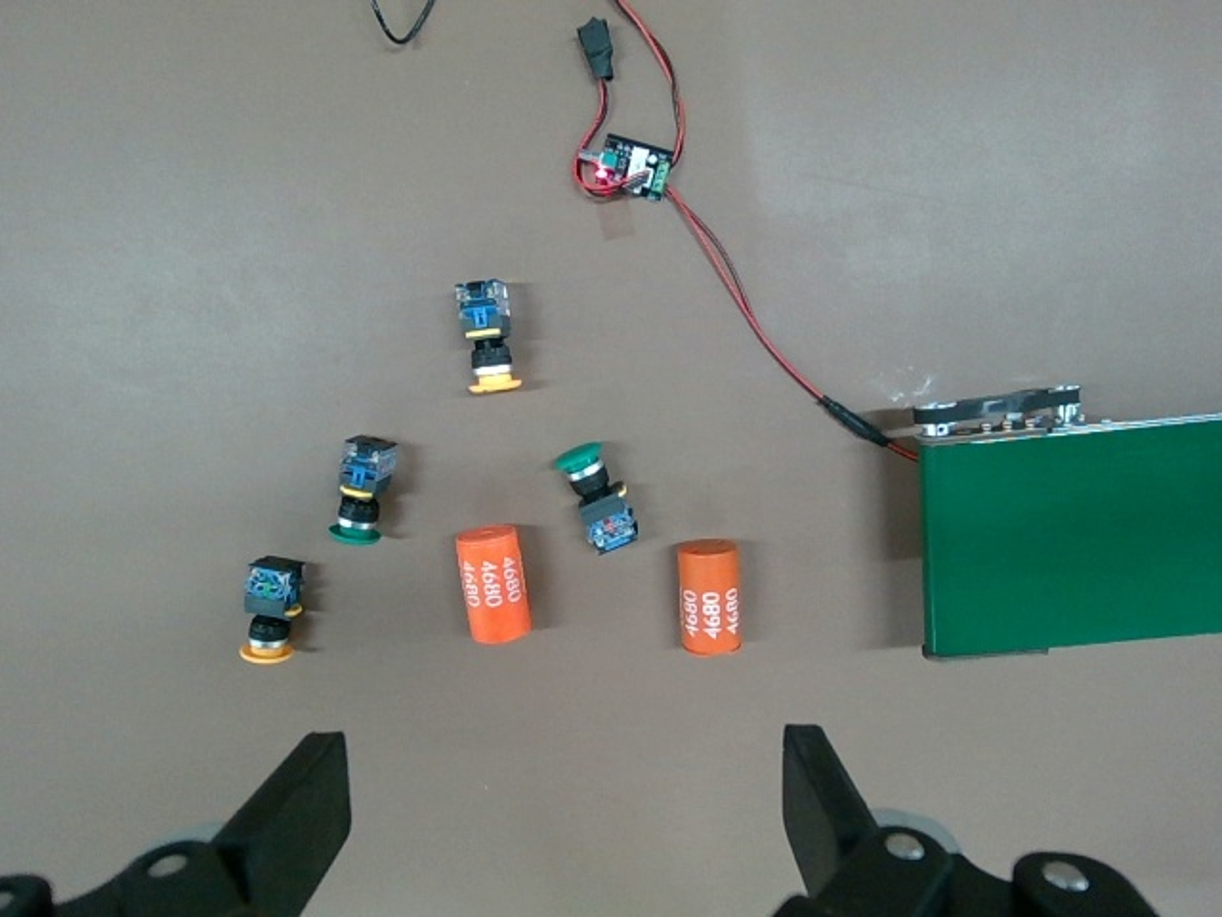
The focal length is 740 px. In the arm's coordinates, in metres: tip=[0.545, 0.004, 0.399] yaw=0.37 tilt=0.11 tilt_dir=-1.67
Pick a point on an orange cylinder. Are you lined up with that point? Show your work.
Orange cylinder: pixel (489, 554)
Where the gripper would land: (630, 449)
Error right in the image ≈ -0.102 m
Error up in the image ≈ -0.070 m
Image right, in the arm's axes = (cos(yaw), sin(yaw)) = (cos(0.37), sin(0.37)) = (0.932, 0.362)
Image up, in the arm's axes = (-sin(yaw), cos(yaw)) = (-0.362, 0.932)
Move = error right * image right + error up * image up = -0.102 * (0.932, 0.362) + (-0.070) * (-0.362, 0.932) = (-0.070, -0.102) m
Target = tip + move = (0.545, 0.004) + (-0.070, -0.102) = (0.475, -0.098) m
Distance to move = sqrt((-0.070)^2 + (-0.102)^2) = 0.124 m
Lined up (within 0.02 m)? 0.124 >= 0.02, so no
